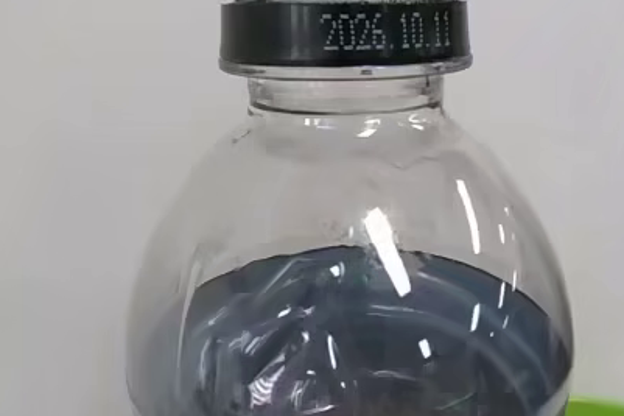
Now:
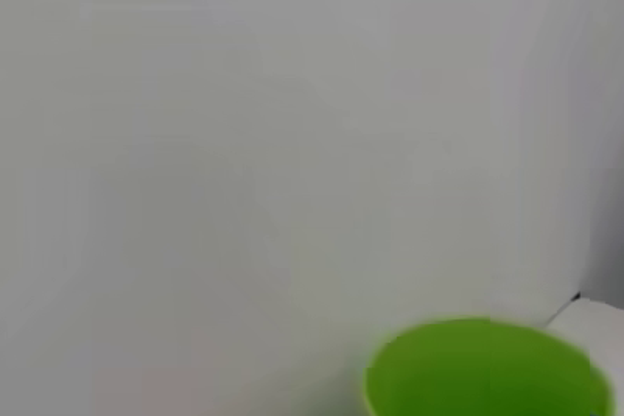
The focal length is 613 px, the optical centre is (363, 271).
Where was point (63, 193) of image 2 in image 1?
[107, 235]
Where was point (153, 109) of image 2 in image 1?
[224, 135]
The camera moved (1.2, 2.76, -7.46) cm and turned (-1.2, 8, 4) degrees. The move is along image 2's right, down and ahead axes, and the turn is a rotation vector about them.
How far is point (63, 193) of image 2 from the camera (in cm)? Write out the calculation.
Match in image 1: (107, 235)
Lens distortion: small
Corrected for the turn = (107, 235) rotated by (1.2, -8, -4) degrees = (-3, 241)
Parallax in x = -3 - 63 = -66 px
Pixels from centre = -3 - 363 = -366 px
Depth = (focal length · move right - pixels from centre · move ahead) / parallax = (613 · 1.2 - (-366) · (-7.46)) / (-66) = (735.6 - 2730.36) / (-66) = -1994.76 / (-66) = 30.2 cm
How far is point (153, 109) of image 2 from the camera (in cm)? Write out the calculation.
Match in image 1: (224, 135)
Lens distortion: small
Corrected for the turn = (224, 135) rotated by (1.2, -8, -4) degrees = (119, 129)
Parallax in x = 119 - 153 = -34 px
Pixels from centre = 119 - 363 = -244 px
Depth = (focal length · move right - pixels from centre · move ahead) / parallax = (613 · 1.2 - (-244) · (-7.46)) / (-34) = (735.6 - 1820.24) / (-34) = -1084.64 / (-34) = 31.9 cm
